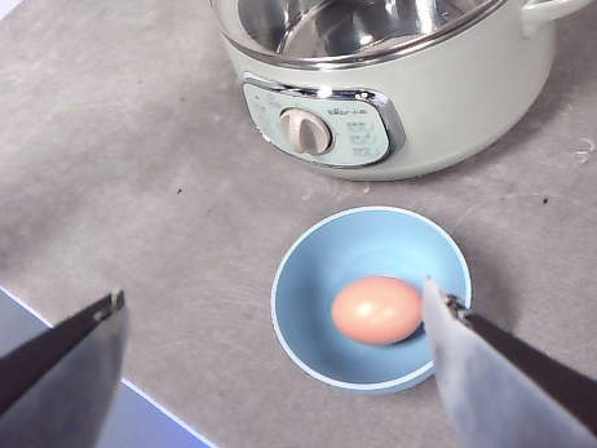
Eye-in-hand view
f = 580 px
is the blue plate at x=309, y=274 closer than 90 centimeters to the camera
True or false?

True

is pixel x=96, y=80 behind pixel x=371, y=47 depth-wise
True or false?

True

Depth of pixel x=100, y=323 minus depth of pixel x=561, y=431 in centimetres?

Around 2.3 centimeters

What distance is pixel x=522, y=3 from the camera at in centimetres?

Around 35.0 centimeters

i need the depth for pixel x=146, y=208
[centimetres]

Around 52.3 centimeters

